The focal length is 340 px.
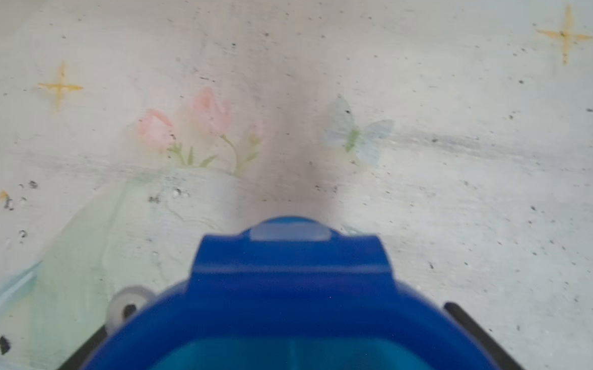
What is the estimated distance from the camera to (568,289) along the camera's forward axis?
0.223m

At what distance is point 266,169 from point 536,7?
0.201 meters

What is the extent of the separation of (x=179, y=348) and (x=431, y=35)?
0.215 m

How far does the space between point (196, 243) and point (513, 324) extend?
20.3 cm

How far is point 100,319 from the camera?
0.226 meters

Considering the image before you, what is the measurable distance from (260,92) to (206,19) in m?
0.058

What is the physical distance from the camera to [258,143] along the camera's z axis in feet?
0.711

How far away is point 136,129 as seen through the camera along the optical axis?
0.710 ft

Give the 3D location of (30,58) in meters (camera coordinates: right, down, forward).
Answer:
(-0.175, -0.078, 0.213)

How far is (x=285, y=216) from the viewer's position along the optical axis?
221mm

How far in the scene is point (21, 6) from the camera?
0.210m

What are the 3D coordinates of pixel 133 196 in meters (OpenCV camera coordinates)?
(-0.105, 0.006, 0.220)

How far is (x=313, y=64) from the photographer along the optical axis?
21.3cm

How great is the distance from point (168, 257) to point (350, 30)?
0.592 ft

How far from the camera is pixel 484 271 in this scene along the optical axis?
22.2cm

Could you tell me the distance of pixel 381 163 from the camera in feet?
0.714

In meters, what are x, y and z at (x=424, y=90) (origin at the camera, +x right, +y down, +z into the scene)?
(0.083, -0.058, 0.214)

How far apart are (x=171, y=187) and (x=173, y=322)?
0.549 ft
